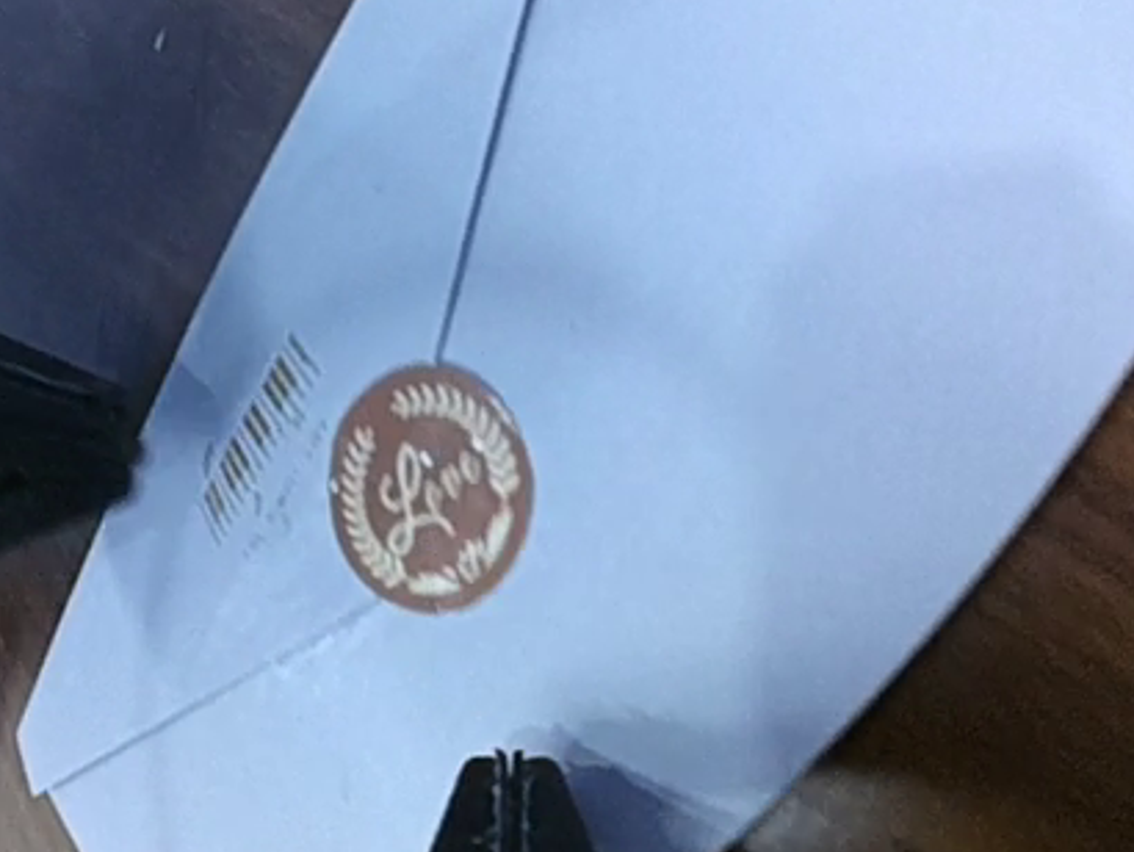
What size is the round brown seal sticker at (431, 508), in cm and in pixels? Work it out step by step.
True size ≈ 3.1 cm
Edge pixels: (431, 366), (431, 612)
Size in the image = 612 - 366 = 246 px
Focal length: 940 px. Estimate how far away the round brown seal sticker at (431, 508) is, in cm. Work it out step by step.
Depth = focal length * true size / size in the image = 940 * 3.1 / 246 = 11.8 cm
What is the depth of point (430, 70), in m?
0.125
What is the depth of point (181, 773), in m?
0.138
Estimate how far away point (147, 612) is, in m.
0.147
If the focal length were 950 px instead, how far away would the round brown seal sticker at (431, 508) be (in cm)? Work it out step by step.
Depth = focal length * true size / size in the image = 950 * 3.1 / 246 = 12.0 cm
